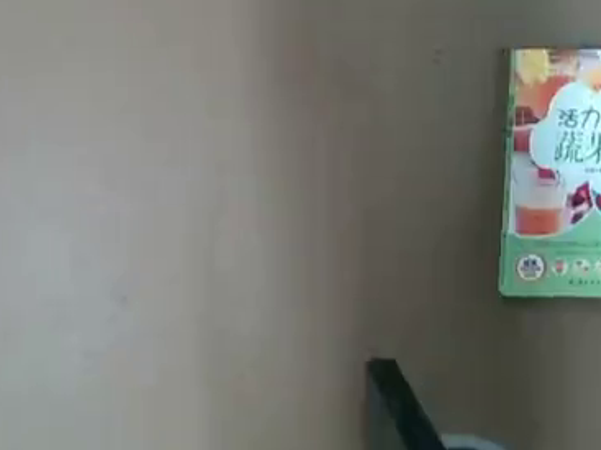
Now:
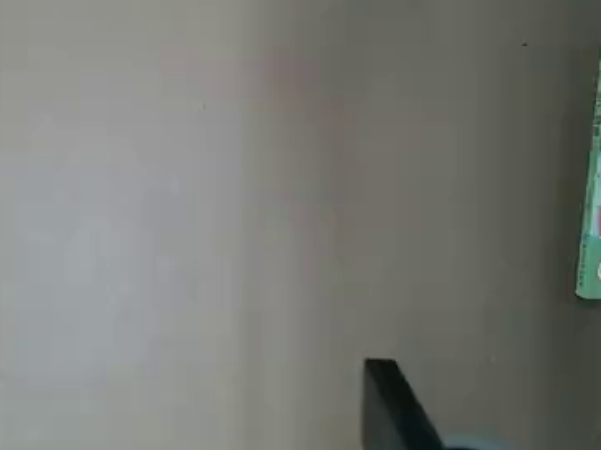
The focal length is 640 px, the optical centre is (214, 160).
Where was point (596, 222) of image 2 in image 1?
[514, 221]
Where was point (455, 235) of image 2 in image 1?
[378, 237]
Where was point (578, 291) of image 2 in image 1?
[500, 288]
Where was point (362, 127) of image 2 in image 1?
[283, 135]
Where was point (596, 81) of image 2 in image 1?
[507, 84]
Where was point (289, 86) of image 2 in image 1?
[211, 97]
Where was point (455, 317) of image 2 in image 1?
[382, 318]
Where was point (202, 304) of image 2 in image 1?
[135, 312]
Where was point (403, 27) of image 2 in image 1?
[318, 37]
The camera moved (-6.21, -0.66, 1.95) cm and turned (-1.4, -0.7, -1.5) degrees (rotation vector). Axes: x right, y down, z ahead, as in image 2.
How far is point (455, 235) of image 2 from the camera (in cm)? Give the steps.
Match in image 1: (378, 237)
Lens distortion: small
Corrected for the turn = (378, 237) rotated by (1.4, 0.7, 1.5) degrees = (384, 226)
Disparity in x = 384 - 455 = -71 px
Pixels from centre = 384 - 214 = 170 px
Depth = (focal length * move right - pixels from centre * move ahead) / disparity = (640 * (-6.21) - 170 * 1.95) / (-71) = (-3974.4 - 331.5) / (-71) = -4305.9 / (-71) = 60.6 cm
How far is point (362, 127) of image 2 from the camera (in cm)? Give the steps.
Match in image 1: (283, 135)
Lens distortion: small
Corrected for the turn = (283, 135) rotated by (1.4, 0.7, 1.5) degrees = (292, 121)
Disparity in x = 292 - 362 = -70 px
Pixels from centre = 292 - 214 = 78 px
Depth = (focal length * move right - pixels from centre * move ahead) / disparity = (640 * (-6.21) - 78 * 1.95) / (-70) = (-3974.4 - 152.1) / (-70) = -4126.5 / (-70) = 59.0 cm
